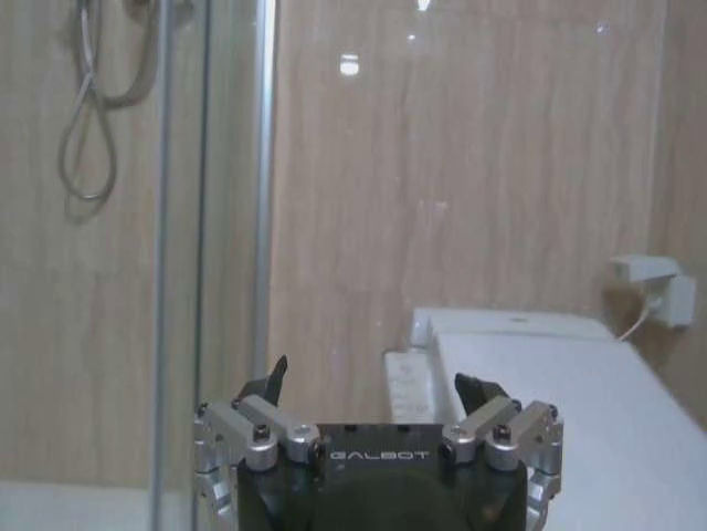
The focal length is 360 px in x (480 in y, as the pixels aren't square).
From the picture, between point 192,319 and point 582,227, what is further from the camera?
point 582,227

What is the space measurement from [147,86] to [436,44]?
0.816m

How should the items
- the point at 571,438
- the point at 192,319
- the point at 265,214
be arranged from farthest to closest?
1. the point at 265,214
2. the point at 192,319
3. the point at 571,438

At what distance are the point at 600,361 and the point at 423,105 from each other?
646 mm

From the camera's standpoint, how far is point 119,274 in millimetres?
1024

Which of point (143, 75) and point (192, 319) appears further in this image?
point (143, 75)

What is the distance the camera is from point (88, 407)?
1.021 meters

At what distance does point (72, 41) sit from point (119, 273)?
50.0 centimetres

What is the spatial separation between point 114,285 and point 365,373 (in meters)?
0.735

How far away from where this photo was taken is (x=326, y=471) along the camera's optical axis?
130 mm

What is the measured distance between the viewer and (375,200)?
1023mm

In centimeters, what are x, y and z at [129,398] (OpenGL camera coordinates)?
(-63.8, -26.9, -102.2)

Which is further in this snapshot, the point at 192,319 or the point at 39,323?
the point at 39,323

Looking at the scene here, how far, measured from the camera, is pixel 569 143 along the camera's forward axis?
40.24 inches

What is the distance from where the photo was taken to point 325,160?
1.021m

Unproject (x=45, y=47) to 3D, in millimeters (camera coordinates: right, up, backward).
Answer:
(-861, 472, -1010)

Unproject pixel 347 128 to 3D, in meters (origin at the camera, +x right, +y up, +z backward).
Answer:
(-0.021, 0.302, -1.017)

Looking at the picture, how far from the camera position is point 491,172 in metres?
1.024

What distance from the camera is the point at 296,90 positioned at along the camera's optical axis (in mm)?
1015

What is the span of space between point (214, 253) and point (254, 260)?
0.663 feet

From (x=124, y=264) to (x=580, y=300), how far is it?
1.310 metres

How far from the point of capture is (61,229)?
101.9 cm

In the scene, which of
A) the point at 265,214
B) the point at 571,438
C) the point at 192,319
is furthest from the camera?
the point at 265,214
